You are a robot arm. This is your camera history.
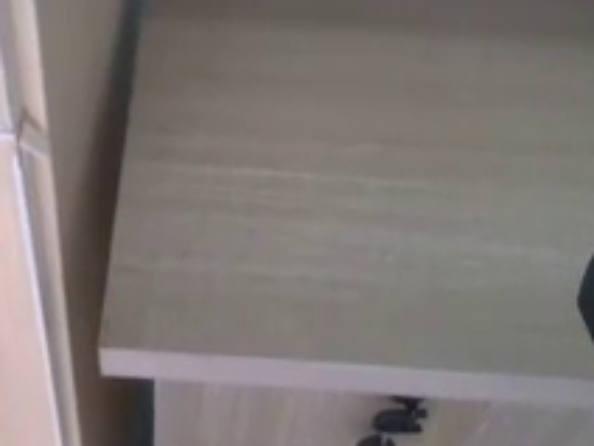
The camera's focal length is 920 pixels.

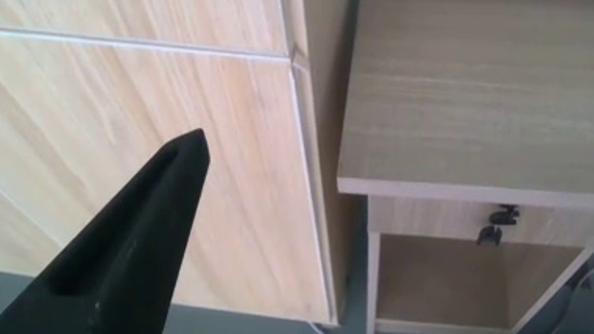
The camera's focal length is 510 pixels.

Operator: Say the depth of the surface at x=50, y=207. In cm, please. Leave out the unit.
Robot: 77.7
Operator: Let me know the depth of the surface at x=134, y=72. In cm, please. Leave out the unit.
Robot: 47.8
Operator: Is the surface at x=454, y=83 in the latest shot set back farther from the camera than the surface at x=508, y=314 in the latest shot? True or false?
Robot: false
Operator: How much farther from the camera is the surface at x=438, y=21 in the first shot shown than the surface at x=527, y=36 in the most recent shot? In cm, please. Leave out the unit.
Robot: 11.2
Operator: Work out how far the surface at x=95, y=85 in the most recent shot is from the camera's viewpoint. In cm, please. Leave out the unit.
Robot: 50.6
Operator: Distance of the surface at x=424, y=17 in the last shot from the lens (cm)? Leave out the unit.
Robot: 59.5
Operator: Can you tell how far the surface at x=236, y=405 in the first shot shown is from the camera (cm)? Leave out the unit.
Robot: 54.1
